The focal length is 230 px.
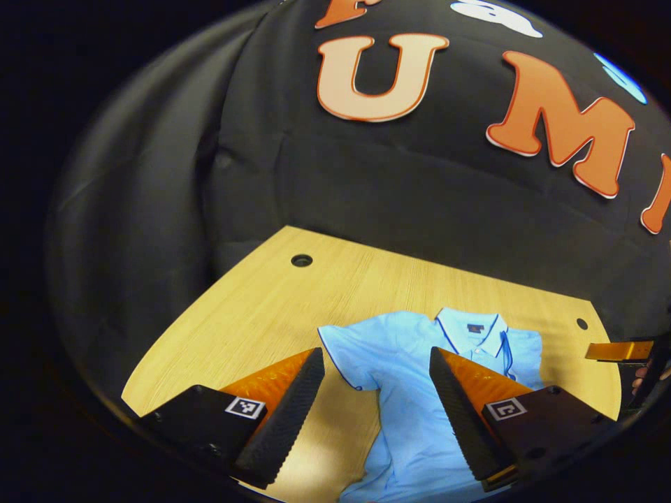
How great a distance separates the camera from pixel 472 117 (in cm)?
30.3

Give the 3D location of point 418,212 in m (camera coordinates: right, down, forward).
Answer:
(0.197, -0.108, 0.506)

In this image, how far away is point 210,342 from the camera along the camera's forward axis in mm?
328

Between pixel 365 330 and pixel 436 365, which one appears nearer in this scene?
pixel 436 365

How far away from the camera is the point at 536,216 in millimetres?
353

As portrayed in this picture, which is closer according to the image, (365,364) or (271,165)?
(365,364)

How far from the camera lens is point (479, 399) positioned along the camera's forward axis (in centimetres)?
6.5

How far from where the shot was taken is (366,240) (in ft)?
2.08

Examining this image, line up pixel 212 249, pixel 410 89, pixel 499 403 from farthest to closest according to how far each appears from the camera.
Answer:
pixel 212 249 → pixel 410 89 → pixel 499 403

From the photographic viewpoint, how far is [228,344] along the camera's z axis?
1.092 feet

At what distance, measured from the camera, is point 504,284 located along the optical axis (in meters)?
0.49

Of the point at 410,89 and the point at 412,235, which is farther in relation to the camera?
the point at 412,235

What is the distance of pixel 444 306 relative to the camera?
436mm

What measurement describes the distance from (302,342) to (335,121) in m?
0.53

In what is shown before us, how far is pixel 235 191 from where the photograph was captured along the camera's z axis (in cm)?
64.6

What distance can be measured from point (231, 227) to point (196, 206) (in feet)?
0.51

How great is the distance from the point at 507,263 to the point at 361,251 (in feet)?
1.35

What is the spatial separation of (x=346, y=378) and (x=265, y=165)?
2.069 feet

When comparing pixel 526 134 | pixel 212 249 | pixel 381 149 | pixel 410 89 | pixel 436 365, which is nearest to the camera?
pixel 436 365

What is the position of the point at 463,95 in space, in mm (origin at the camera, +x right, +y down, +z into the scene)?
(225, -356, 280)

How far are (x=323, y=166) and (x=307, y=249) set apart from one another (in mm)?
253

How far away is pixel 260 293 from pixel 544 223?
0.68 metres

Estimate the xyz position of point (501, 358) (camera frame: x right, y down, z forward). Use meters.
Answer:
(0.304, 0.237, 0.291)
